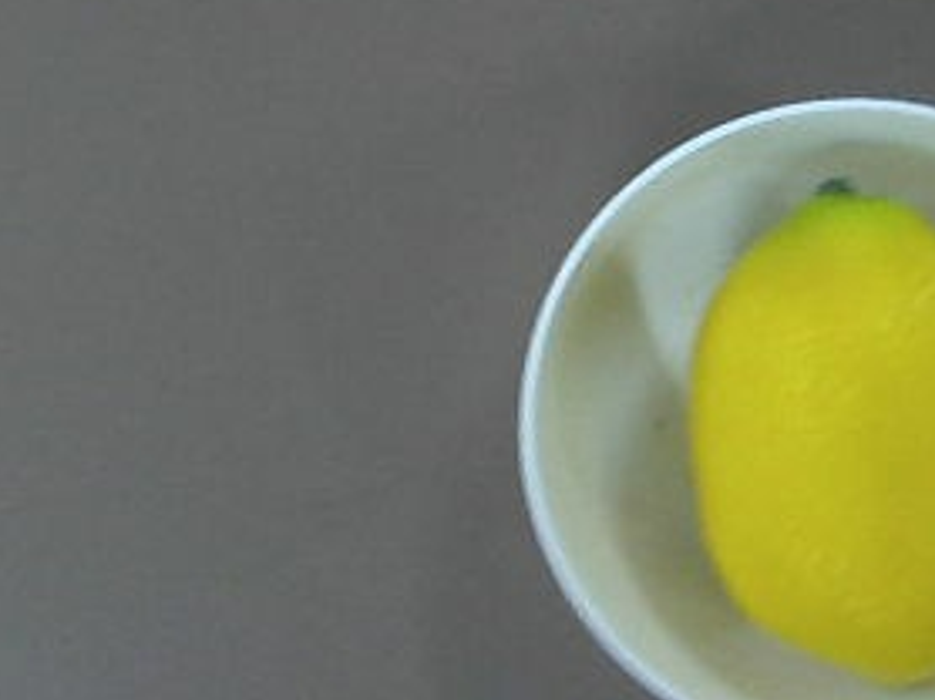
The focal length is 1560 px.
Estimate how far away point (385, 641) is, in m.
0.332
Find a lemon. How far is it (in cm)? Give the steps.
Pixel: (869, 412)
Opposite edges: (836, 182), (899, 683)
Apparent size = √((899 - 836)² + (683 - 182)²) = 505 px
Real size ≈ 9.0 cm
Depth = focal length × real size / apparent size = 1560 × 9.0 / 505 = 27.8 cm
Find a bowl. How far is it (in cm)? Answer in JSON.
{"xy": [607, 466], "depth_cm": 31.0}
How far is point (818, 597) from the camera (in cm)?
27.3
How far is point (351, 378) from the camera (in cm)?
33.2
